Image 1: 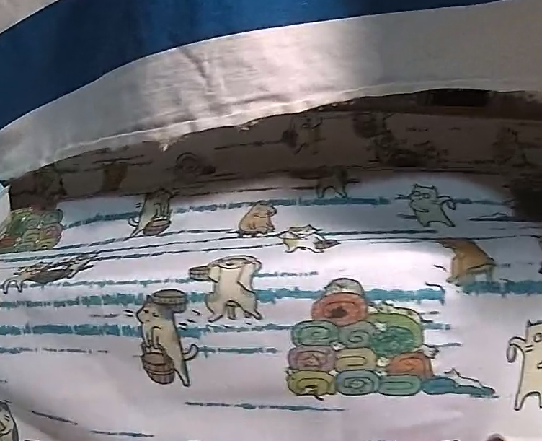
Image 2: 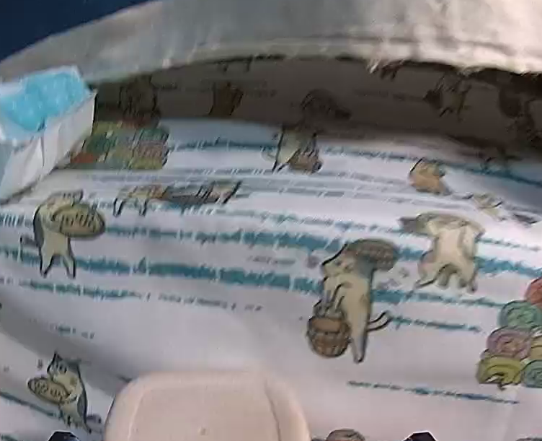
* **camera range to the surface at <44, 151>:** 0.222m
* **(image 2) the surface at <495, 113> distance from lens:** 0.295m
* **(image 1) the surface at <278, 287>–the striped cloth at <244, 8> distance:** 0.139m
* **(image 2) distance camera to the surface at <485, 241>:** 0.165m
